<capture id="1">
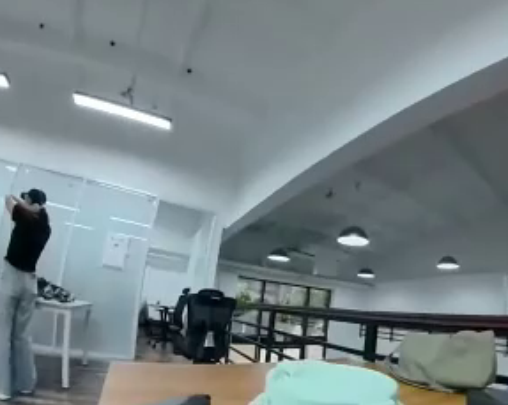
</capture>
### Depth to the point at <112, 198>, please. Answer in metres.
around 4.11 m

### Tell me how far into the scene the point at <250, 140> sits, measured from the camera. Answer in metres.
around 4.67 m

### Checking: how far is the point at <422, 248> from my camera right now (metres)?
around 5.68 m

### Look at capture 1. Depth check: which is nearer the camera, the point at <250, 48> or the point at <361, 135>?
the point at <361, 135>

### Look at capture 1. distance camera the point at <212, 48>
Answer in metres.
around 3.31 m

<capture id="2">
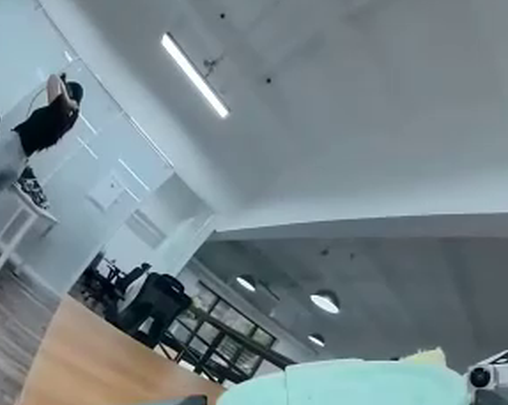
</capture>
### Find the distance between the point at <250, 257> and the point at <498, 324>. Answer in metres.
around 5.73 m

